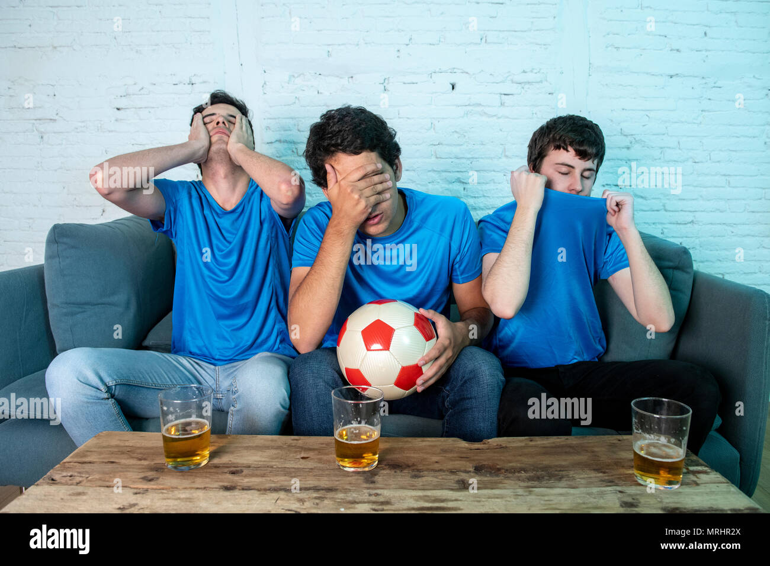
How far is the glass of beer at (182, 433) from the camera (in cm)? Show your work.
Endpoints: (184, 385), (184, 470)
Real size ~ 18.0 cm
Size in the image = 470 - 385 = 85 px
Focal length ~ 520 px
Depth = focal length * real size / size in the image = 520 * 18.0 / 85 = 110.1 cm
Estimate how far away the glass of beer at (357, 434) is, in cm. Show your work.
Endpoints: (357, 385), (357, 471)
Real size ~ 17.7 cm
Size in the image = 471 - 385 = 86 px
Depth = focal length * real size / size in the image = 520 * 17.7 / 86 = 107.0 cm
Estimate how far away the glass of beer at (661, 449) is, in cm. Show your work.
Endpoints: (661, 398), (661, 488)
Real size ~ 18.0 cm
Size in the image = 488 - 398 = 90 px
Depth = focal length * real size / size in the image = 520 * 18.0 / 90 = 104.0 cm
